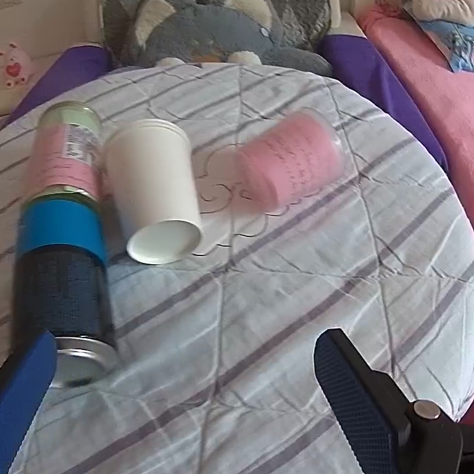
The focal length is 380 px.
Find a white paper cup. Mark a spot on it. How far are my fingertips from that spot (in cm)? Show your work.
Where the fingertips would meet: pixel (186, 338), depth ≈ 12.9 cm
White paper cup: pixel (147, 157), depth ≈ 27.0 cm
Ahead = object depth - fingertip depth = 27.0 - 12.9 = 14.1 cm
Right of the fingertips ≈ -2.7 cm
Down from the fingertips ≈ -9.2 cm
Straight-line distance = √(ahead² + right² + down²) = √(14.1² + (-2.7)² + (-9.2)²) = 17.1 cm
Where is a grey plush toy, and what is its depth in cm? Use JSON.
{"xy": [240, 29], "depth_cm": 85.6}
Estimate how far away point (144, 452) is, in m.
0.19
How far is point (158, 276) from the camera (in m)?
0.27
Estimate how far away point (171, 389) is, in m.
0.21
